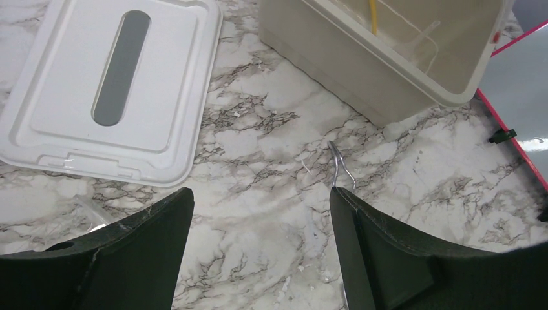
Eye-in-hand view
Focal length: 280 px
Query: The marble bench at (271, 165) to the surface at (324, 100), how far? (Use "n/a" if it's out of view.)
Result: 5.3 inches.
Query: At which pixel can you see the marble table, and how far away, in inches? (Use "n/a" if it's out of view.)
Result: (271, 219), 14.4 inches
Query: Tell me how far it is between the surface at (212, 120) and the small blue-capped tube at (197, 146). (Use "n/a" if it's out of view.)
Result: n/a
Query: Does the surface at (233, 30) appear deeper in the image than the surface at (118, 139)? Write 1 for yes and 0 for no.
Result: 1
